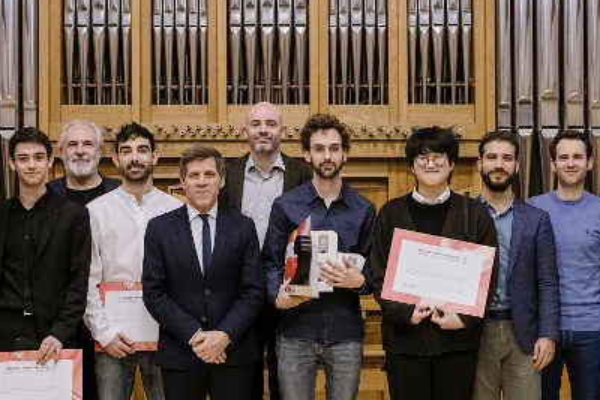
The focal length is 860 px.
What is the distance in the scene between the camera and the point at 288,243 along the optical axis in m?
3.50

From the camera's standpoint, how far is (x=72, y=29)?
5.22 m

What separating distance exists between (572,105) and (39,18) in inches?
127

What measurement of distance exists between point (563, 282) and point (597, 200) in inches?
15.7

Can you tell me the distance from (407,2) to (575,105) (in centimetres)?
118

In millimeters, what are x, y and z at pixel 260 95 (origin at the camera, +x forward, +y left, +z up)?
(5235, 239, 634)

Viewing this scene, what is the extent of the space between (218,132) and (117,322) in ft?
6.07

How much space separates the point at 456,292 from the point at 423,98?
2.13 m

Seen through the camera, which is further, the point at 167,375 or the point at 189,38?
the point at 189,38

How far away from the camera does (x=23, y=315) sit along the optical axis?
3.49m

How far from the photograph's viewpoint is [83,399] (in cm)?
355

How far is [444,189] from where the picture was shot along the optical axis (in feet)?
11.5

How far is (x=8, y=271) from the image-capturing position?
349 centimetres

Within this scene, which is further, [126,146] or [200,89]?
[200,89]

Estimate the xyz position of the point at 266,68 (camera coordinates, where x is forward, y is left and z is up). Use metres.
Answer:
(5.23, 0.20, 0.80)

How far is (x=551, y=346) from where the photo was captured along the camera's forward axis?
11.4 feet

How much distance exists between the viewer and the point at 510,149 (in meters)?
3.54

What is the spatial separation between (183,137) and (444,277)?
2.31 metres

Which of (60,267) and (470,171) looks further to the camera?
(470,171)

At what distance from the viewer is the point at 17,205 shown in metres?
3.55

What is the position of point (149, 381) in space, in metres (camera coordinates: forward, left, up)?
(3.72, 0.65, -0.78)
